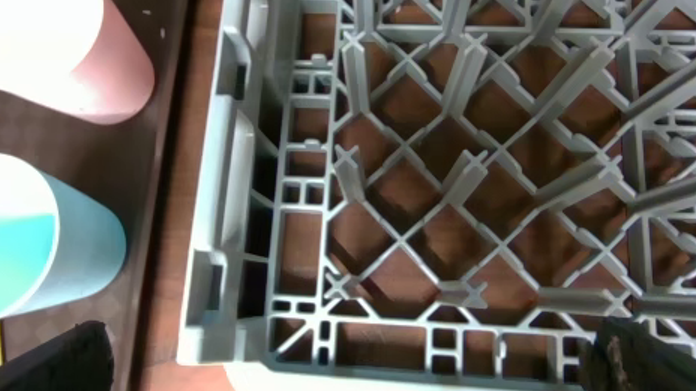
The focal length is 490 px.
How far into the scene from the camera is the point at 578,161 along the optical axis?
0.287 meters

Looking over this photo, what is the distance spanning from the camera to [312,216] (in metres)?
0.289

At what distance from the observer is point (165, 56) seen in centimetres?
31.5

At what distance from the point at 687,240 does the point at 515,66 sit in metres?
0.135

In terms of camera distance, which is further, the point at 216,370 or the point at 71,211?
the point at 216,370

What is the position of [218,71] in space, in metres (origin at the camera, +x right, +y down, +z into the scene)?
(-0.055, -0.053, 0.206)

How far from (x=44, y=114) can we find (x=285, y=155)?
0.557 ft

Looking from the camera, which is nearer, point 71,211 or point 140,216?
point 71,211

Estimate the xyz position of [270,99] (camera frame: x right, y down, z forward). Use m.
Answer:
(-0.043, -0.053, 0.269)

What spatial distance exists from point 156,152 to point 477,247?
203mm

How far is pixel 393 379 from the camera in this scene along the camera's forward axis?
0.246m

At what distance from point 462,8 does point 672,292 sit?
0.187m

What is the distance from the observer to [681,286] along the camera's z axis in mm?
255

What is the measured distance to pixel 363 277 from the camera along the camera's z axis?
10.77 inches

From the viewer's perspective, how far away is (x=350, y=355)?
272mm

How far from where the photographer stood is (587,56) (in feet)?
0.688

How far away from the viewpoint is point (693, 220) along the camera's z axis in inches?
10.38

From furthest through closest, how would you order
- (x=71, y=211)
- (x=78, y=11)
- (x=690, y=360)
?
(x=78, y=11)
(x=71, y=211)
(x=690, y=360)

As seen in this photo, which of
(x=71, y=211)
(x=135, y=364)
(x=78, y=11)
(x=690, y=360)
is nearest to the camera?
(x=690, y=360)

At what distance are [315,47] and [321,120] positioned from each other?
0.167ft

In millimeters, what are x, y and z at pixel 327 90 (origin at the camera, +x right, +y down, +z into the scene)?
(-12, -64, 297)

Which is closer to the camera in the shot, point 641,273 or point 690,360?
point 690,360

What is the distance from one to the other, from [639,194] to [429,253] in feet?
0.383
